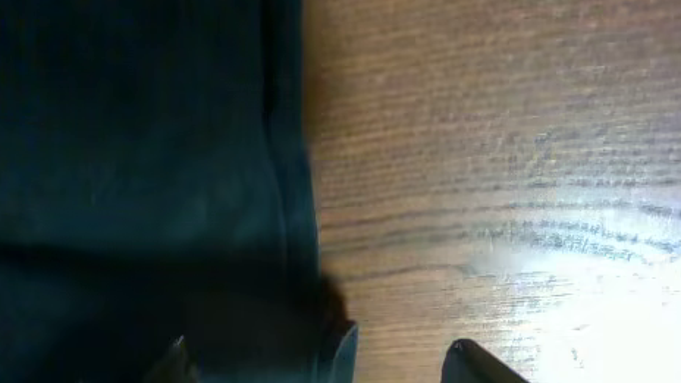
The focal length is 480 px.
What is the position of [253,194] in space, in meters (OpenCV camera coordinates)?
(-0.027, 0.001, 0.146)

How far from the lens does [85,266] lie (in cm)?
16.2

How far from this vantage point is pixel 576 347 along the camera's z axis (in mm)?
156

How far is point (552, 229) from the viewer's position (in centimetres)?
14.3

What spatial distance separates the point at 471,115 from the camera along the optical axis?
135 millimetres

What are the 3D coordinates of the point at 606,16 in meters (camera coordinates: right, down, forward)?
(0.068, -0.045, 0.123)

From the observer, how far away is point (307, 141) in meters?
0.141

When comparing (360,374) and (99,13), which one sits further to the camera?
(360,374)

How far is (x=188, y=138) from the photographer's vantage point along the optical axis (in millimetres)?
140

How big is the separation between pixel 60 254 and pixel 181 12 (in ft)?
0.311

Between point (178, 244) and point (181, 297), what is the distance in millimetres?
19

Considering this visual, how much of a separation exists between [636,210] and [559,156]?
2.8cm

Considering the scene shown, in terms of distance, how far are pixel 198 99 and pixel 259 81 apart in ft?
0.061

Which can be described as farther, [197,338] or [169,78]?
[197,338]

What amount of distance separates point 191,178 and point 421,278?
3.09 inches

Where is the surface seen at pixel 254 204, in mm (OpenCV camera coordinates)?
(-27, 4, 147)

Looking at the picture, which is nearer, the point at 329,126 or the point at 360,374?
the point at 329,126

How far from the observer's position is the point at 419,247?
14.9 cm

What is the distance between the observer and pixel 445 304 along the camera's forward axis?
155 millimetres

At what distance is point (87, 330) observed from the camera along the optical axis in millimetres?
166
